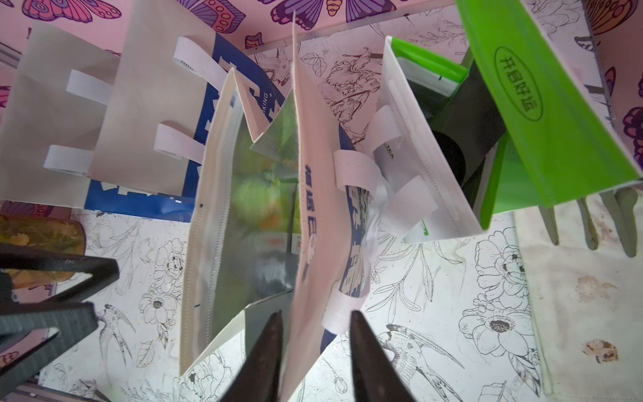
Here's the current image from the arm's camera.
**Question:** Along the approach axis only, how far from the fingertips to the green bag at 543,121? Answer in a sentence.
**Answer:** Along the gripper's pointing direction, the green bag at 543,121 lies ahead of the fingertips by 4.8 cm.

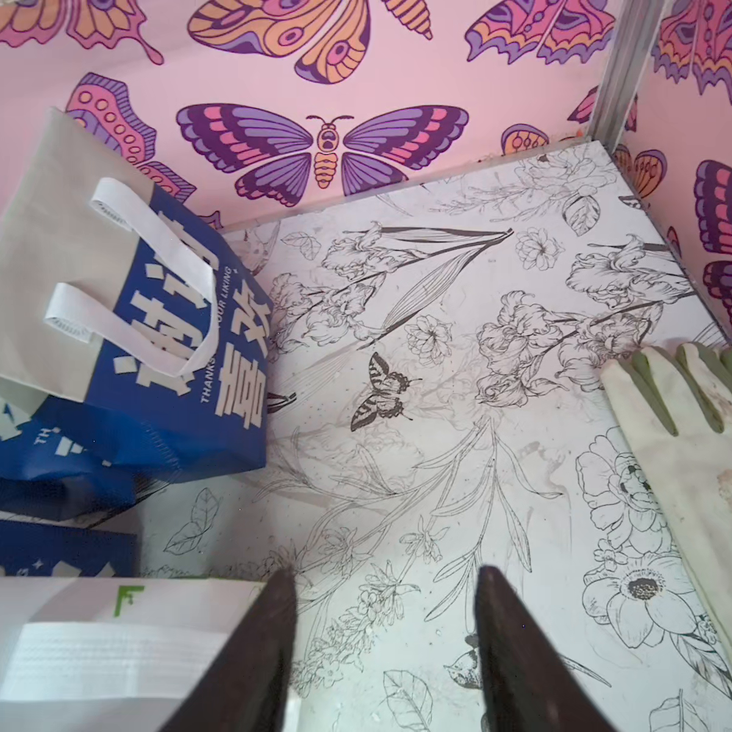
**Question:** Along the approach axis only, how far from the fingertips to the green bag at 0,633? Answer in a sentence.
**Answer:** Along the gripper's pointing direction, the green bag at 0,633 lies ahead of the fingertips by 4.3 cm.

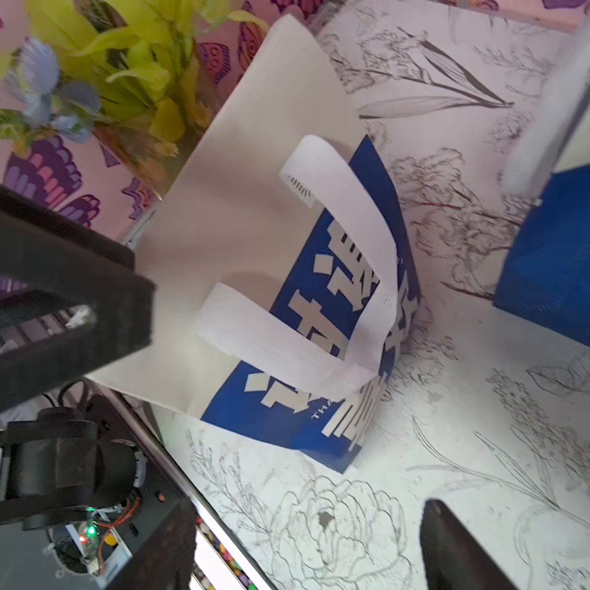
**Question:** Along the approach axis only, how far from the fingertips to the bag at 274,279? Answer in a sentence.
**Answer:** Along the gripper's pointing direction, the bag at 274,279 lies ahead of the fingertips by 10.5 cm.

